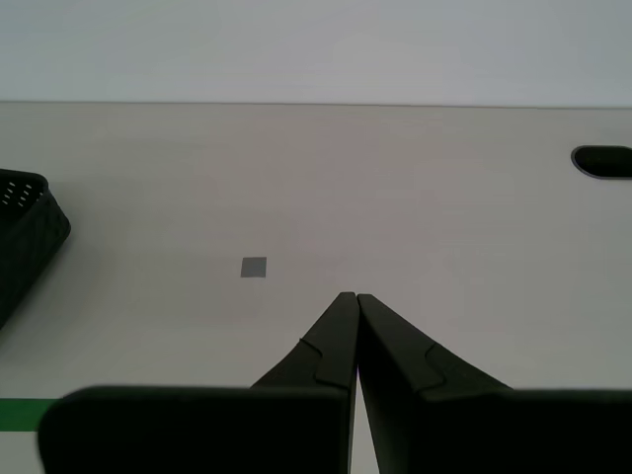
1. Distance of the surface at column 162, row 174 from the lens in cm? A rough figure will do.
47 centimetres.
2. For this image, determine the depth of the surface at column 551, row 87. In cm, please. A rough figure will do.
50 centimetres.
3. Estimate how far from the lens the surface at column 332, row 242 is. In cm, please. A rough figure will do.
42 centimetres.
4. Can you estimate how far the surface at column 162, row 174 is from the surface at column 534, row 119 in cm? A rough figure will do.
49 centimetres.
5. Range to the surface at column 534, row 119 in cm? A rough figure will do.
52 centimetres.
6. How far would I have to move to get from the surface at column 556, row 215 to the surface at column 207, row 142 in a straight line in cm? A rough figure will do.
43 centimetres.
7. How far into the scene is the surface at column 556, row 215, counting from the camera in cm? A rough figure will do.
43 centimetres.
